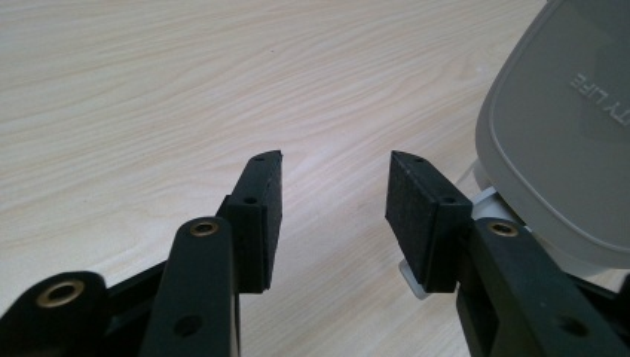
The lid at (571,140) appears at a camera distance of 10 centimeters.
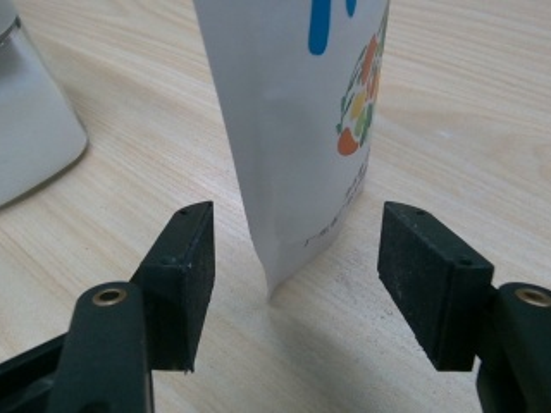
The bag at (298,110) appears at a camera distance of 8 centimeters.
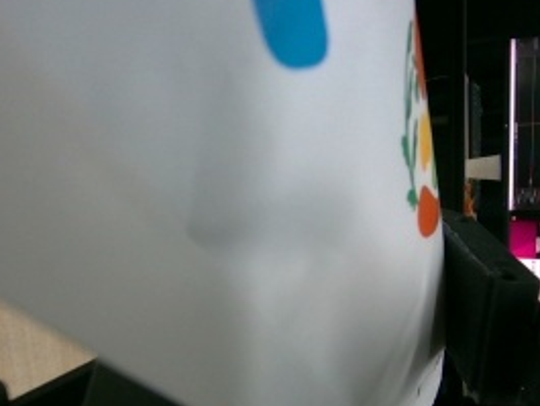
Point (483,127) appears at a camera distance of 171 centimeters.
